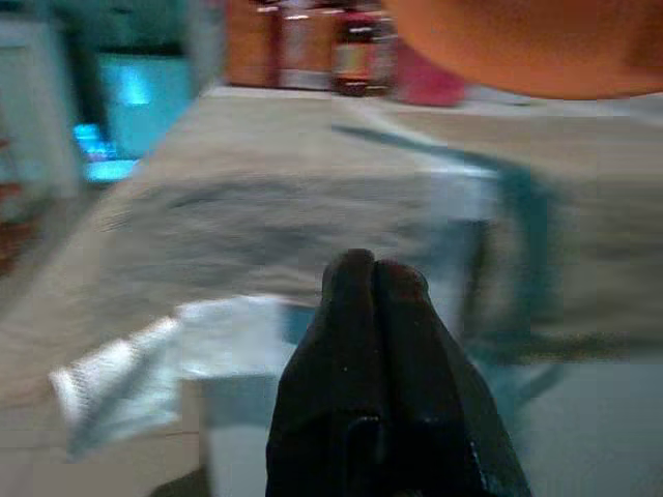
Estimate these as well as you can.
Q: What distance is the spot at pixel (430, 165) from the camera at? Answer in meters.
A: around 0.286 m
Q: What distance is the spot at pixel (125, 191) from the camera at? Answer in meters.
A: around 0.234 m
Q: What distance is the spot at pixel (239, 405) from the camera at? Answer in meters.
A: around 0.395 m
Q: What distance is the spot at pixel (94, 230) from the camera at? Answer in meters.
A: around 0.233 m
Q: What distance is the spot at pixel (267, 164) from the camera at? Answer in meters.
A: around 0.270 m
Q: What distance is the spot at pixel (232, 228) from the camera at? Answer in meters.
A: around 0.263 m
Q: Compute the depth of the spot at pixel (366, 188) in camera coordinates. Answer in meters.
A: around 0.274 m
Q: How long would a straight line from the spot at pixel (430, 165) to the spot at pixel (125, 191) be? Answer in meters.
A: around 0.190 m
